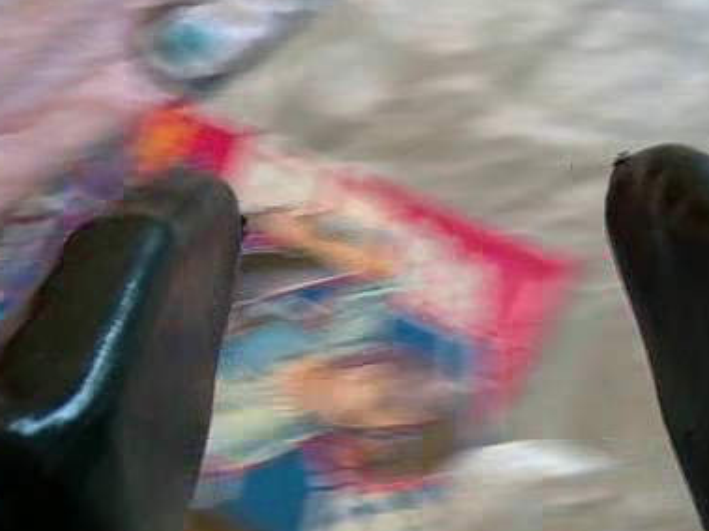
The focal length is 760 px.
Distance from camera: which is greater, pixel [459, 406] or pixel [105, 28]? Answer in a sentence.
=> That's pixel [105, 28].
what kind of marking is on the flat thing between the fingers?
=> blurry multicolored print with a pinkish-red border
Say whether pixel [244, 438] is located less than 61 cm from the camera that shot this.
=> Yes.
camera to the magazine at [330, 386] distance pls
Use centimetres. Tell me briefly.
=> 25.9 cm, roughly.
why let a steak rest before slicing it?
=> Resting helps the meat hold on to its juices when you cut it.
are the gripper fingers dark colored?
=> Yes, both fingers are black or very dark.
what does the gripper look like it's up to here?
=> maybe reaching for a colorful printed item
